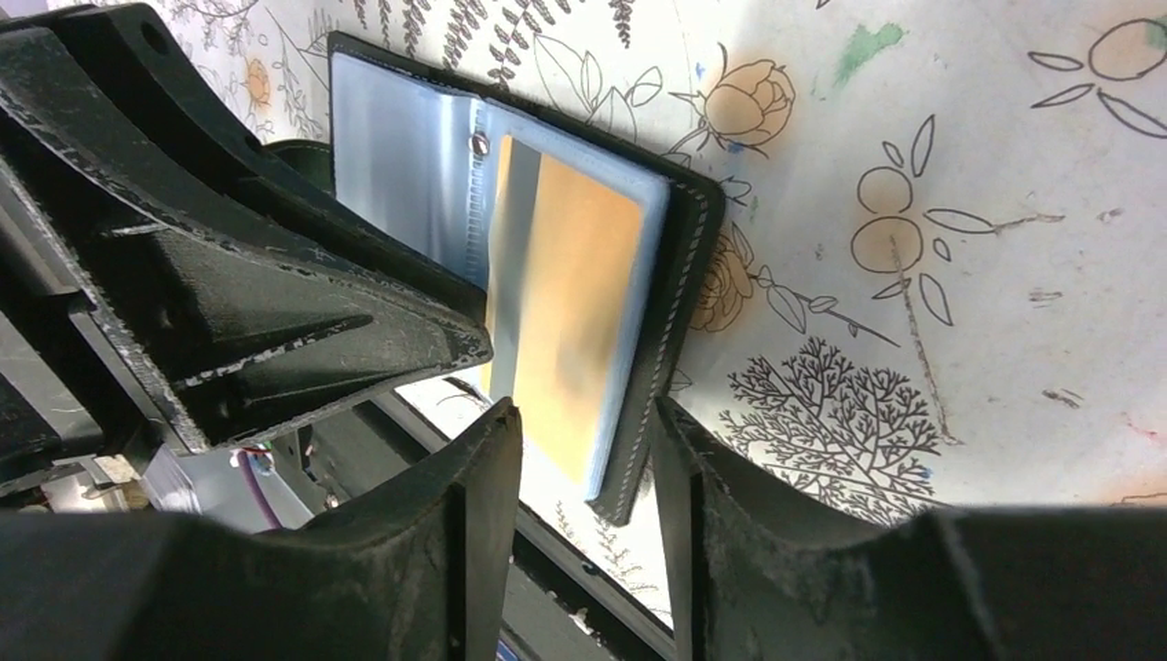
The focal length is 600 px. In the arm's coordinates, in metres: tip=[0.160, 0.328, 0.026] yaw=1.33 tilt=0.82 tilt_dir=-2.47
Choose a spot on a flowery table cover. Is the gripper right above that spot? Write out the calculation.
Flowery table cover: pixel (925, 357)
Going straight down, the gripper lands at: (610, 395)
Gap right in the image ~ 0.068 m
Gap up in the image ~ 0.027 m
Image right, in the arm's axes = (cos(yaw), sin(yaw)) = (cos(1.33), sin(1.33)) = (0.238, 0.971)
Image up, in the arm's axes = (-sin(yaw), cos(yaw)) = (-0.971, 0.238)
Move = gap right * image right + gap up * image up = 0.068 * (0.238, 0.971) + 0.027 * (-0.971, 0.238) = (-0.010, 0.072) m
Target = tip + move = (0.160, 0.328) + (-0.010, 0.072) = (0.150, 0.400) m
Distance to move = sqrt((-0.010)**2 + 0.072**2) = 0.073 m
Lined up (within 0.02 m)? 0.073 >= 0.02, so no
